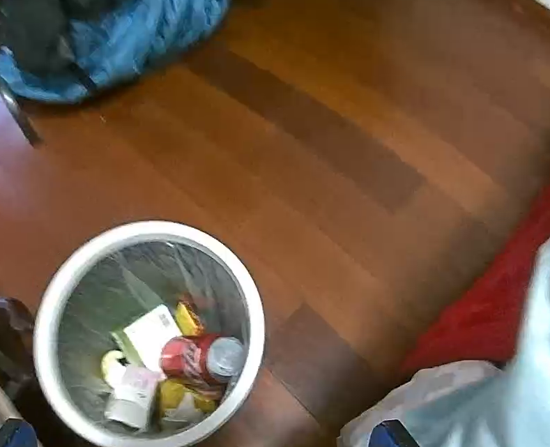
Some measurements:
The 3D distance between pixel (334, 330) and pixel (486, 197) comes to four hundred thirty-six millimetres.
The straight-line distance between pixel (164, 270) and pixel (212, 8) is seven hundred thirty-five millimetres.
Along the camera's viewing axis, pixel (164, 270) is five hundred twenty millimetres out.
Going straight from pixel (346, 192) to pixel (277, 116) covers two hundred thirty-one millimetres.
